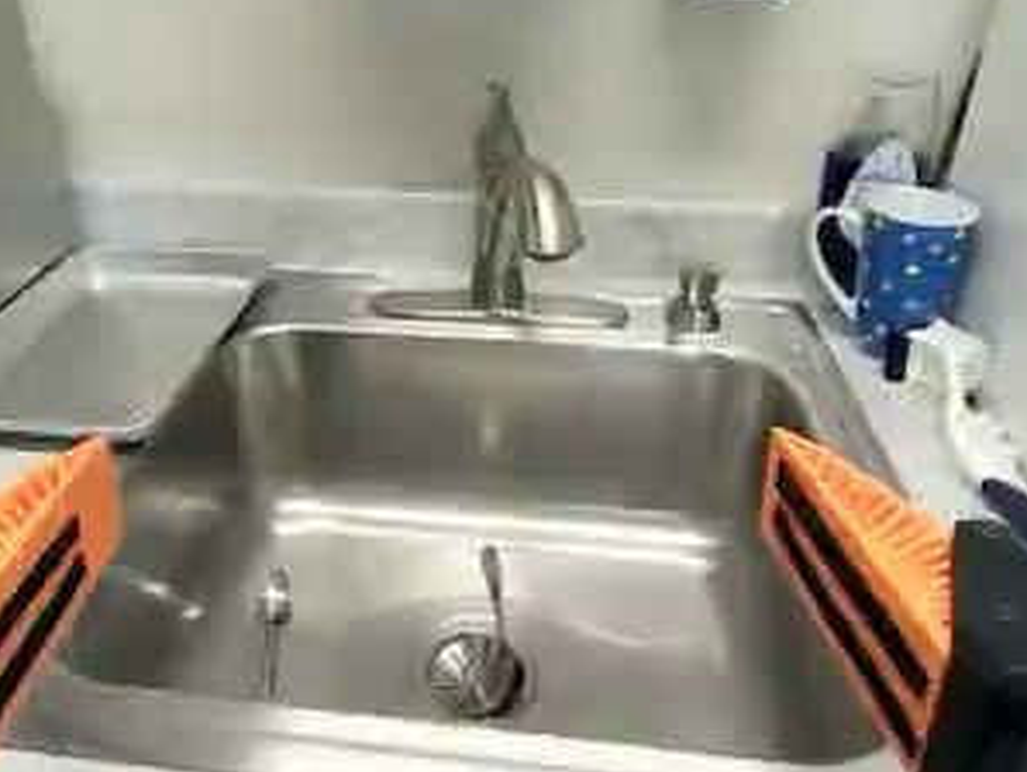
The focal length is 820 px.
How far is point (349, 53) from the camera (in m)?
0.807
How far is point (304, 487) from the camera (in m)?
0.808
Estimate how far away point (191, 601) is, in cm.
66.6
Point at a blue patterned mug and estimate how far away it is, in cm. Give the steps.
Location: (911, 236)
Opposite edges: (870, 188), (938, 316)
Size in pixels = √((938 - 870)² + (316 - 188)²) = 145 px
Real size ≈ 11.6 cm
Distance from the camera = focal length × real size / size in pixels = 820 × 11.6 / 145 = 65.6 cm
